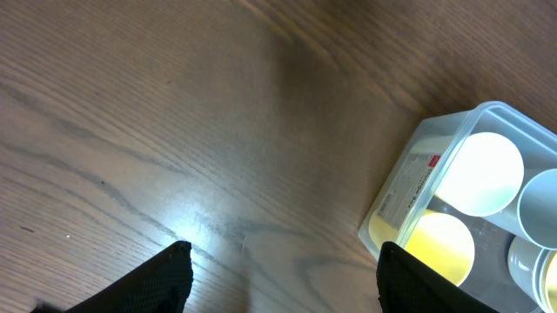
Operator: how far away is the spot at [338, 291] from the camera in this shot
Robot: 13.3 in
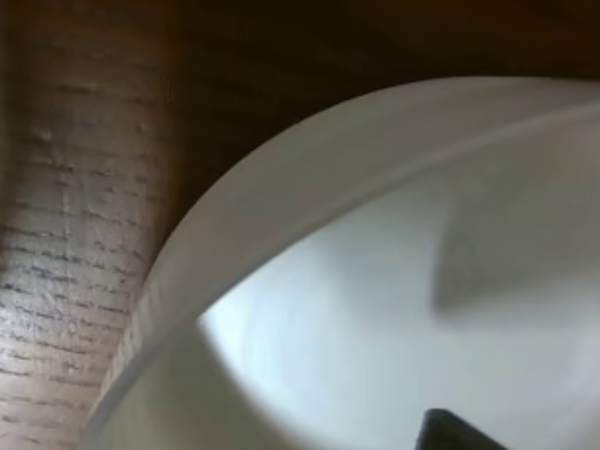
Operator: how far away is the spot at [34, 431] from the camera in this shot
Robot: 4.7 in
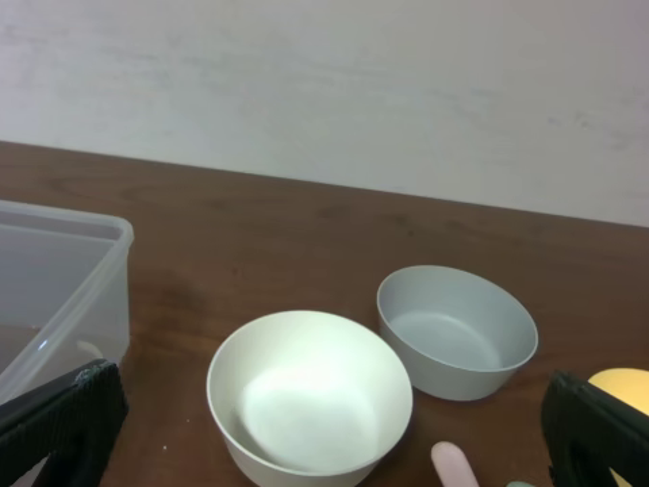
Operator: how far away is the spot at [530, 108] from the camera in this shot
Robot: 21.2 in
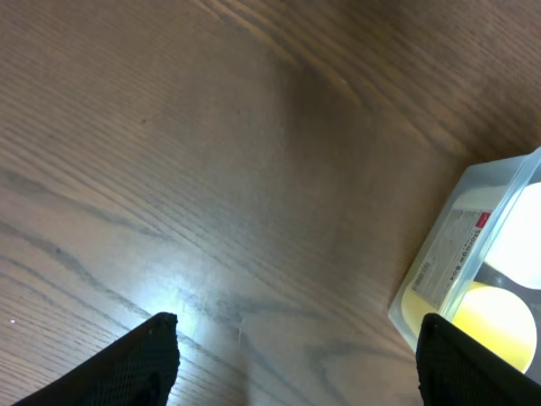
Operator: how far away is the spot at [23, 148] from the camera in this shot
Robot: 11.9 in
